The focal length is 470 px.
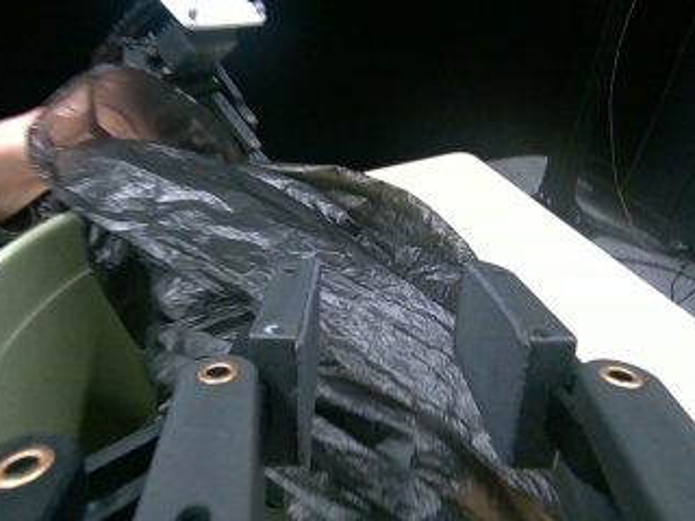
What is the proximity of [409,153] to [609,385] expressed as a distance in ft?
4.865

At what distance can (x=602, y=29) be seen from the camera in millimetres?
1312

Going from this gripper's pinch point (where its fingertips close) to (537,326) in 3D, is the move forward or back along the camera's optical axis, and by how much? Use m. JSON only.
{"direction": "back", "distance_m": 0.039}

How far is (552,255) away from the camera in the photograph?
0.512m

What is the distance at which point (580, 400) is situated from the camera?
0.065 metres

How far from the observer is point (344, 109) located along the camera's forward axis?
4.322 ft

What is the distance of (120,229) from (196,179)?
1.50 inches

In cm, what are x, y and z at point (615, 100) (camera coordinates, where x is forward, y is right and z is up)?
(143.2, 81.4, 48.5)

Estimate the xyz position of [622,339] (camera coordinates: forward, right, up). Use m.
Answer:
(0.418, 0.243, -0.070)

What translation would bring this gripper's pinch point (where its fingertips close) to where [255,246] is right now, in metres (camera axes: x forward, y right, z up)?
(0.066, -0.043, 0.014)

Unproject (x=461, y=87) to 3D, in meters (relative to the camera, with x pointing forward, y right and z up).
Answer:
(1.422, 0.343, 0.520)

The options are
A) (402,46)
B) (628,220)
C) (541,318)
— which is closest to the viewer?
(541,318)

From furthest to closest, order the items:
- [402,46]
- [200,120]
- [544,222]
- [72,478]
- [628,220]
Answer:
[628,220], [402,46], [544,222], [200,120], [72,478]

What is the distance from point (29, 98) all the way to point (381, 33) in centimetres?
85.0

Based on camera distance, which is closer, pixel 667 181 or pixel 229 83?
pixel 229 83

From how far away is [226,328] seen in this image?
0.510ft

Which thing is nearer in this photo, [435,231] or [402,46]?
[435,231]

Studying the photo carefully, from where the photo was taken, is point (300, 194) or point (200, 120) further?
point (200, 120)

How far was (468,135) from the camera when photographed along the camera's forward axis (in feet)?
5.053

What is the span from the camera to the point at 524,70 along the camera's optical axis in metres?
1.466

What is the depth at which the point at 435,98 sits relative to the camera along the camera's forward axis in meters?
1.411

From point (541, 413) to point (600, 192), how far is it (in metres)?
1.755

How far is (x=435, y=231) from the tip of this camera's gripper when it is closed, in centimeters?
11.2

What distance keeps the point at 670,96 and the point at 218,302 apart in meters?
1.577

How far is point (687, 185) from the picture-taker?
1399mm

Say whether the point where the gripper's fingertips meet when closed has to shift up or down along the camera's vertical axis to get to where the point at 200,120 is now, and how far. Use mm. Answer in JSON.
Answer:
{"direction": "up", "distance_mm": 97}

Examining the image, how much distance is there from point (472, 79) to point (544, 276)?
3.621 feet
